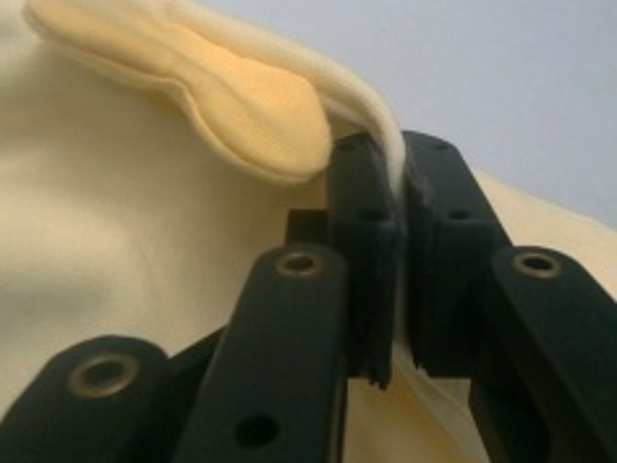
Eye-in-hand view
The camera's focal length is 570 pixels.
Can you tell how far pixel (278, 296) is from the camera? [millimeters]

75

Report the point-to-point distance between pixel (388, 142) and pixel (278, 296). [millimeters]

54

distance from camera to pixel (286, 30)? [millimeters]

198

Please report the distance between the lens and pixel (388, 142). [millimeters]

117

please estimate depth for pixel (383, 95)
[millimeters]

200

